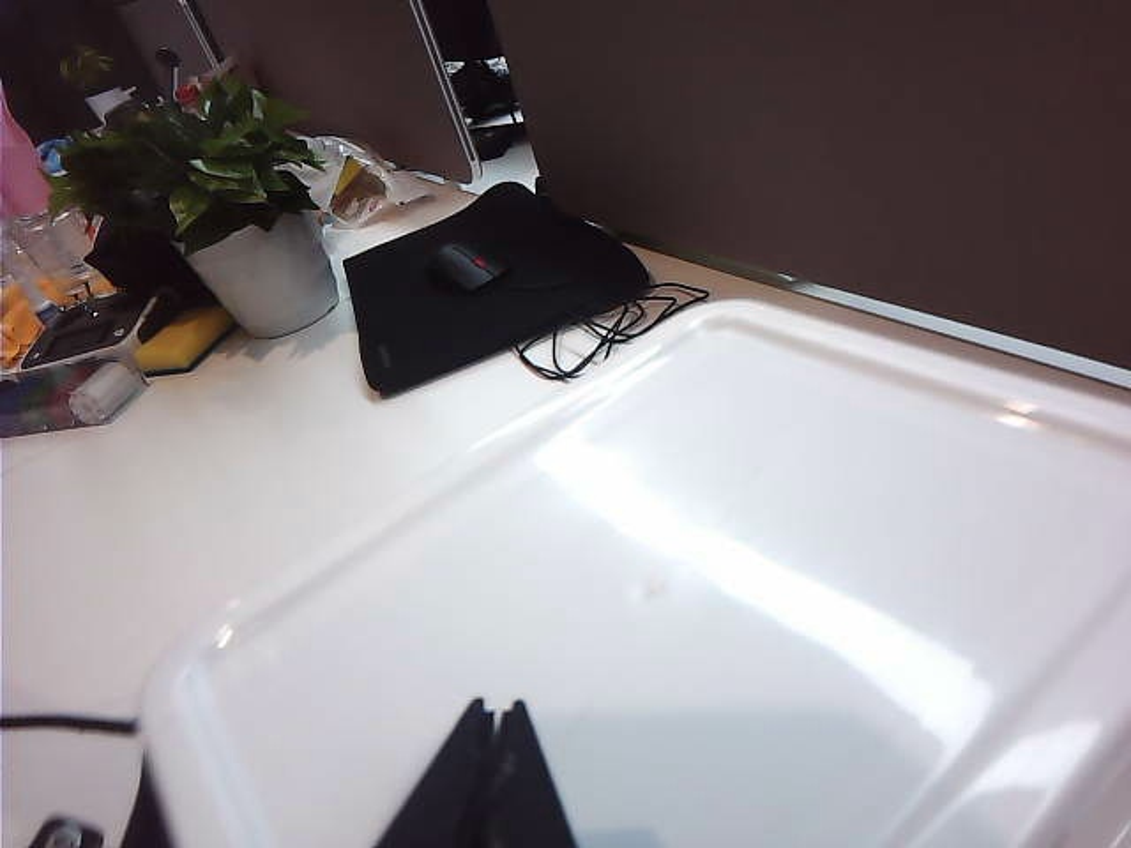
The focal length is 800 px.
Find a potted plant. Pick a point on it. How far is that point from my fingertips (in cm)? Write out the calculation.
Where the fingertips would meet: at (500, 734), depth ≈ 9.6 cm
Potted plant: at (205, 177), depth ≈ 75.8 cm
Ahead = object depth - fingertip depth = 75.8 - 9.6 = 66.2 cm
Right of the fingertips ≈ -33.8 cm
Down from the fingertips ≈ -26.6 cm
Straight-line distance = sqrt(ahead^2 + right^2 + down^2) = sqrt(66.2^2 + (-33.8)^2 + (-26.6)^2) = 78.9 cm
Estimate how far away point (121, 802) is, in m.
0.447
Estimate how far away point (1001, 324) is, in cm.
53.6
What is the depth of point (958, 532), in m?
0.418
